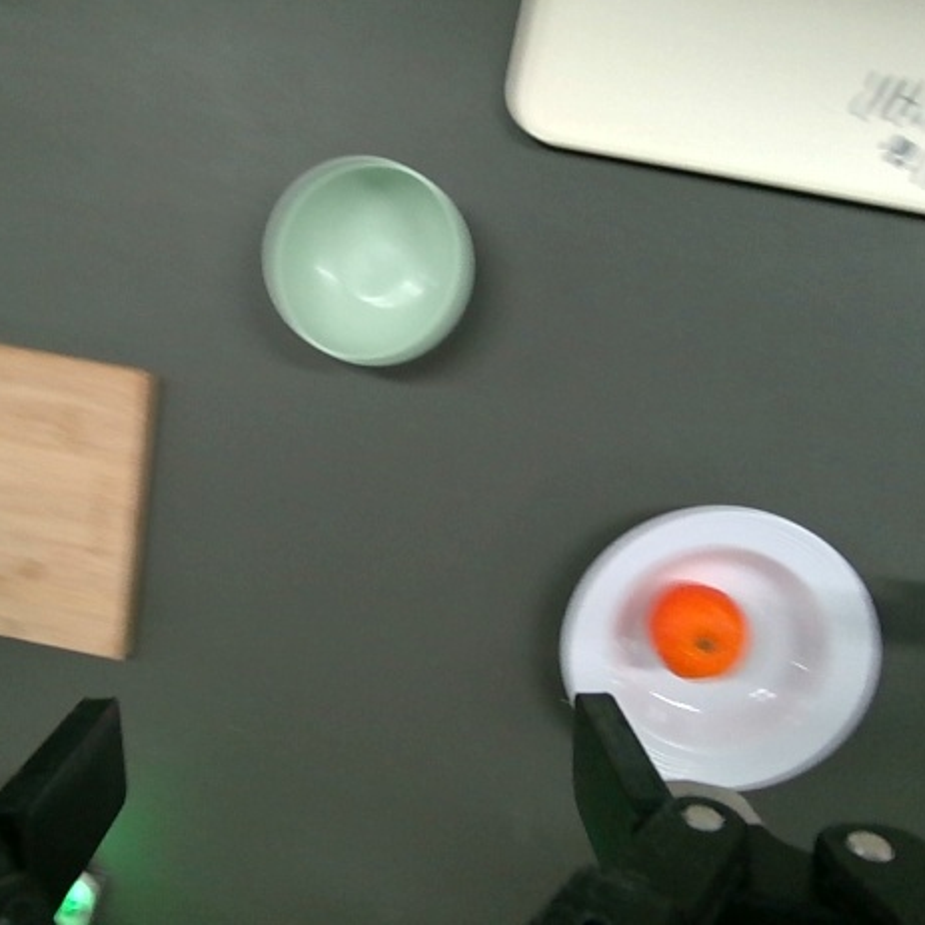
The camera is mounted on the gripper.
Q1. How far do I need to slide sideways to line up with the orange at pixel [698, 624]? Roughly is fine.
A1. The lateral shift required before the jaws line up with the orange at pixel [698, 624] is 22 centimeters to the right.

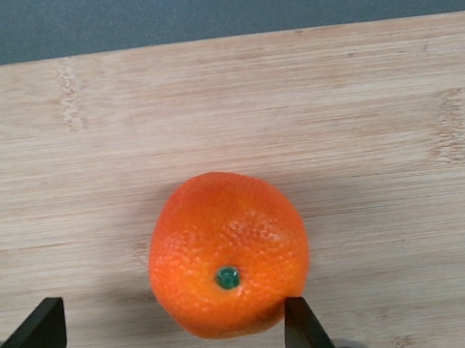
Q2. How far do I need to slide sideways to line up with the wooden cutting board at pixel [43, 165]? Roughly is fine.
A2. The lateral shift required before the jaws line up with the wooden cutting board at pixel [43, 165] is 7 centimeters to the left.

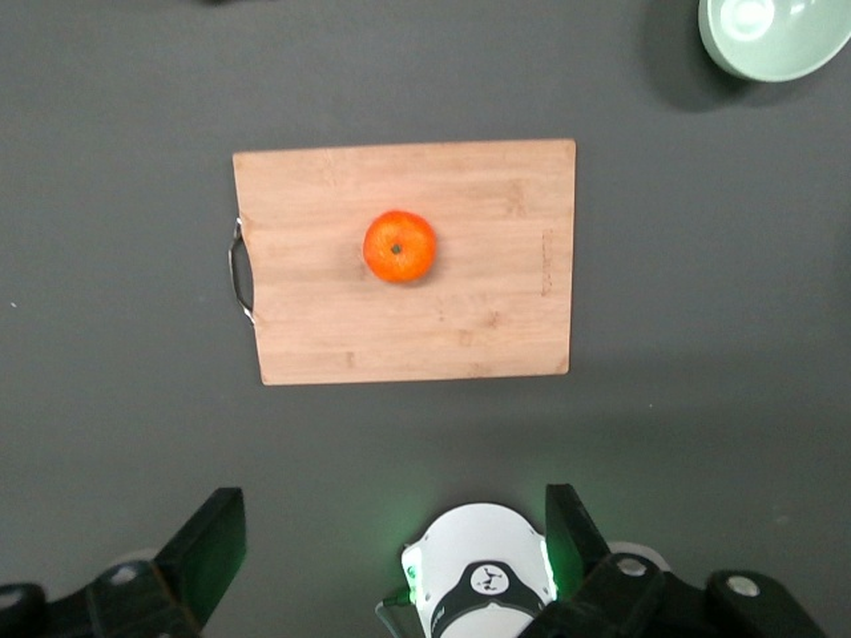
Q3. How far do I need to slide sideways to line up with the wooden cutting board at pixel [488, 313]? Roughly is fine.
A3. The lateral shift required before the jaws line up with the wooden cutting board at pixel [488, 313] is 7 centimeters to the right.

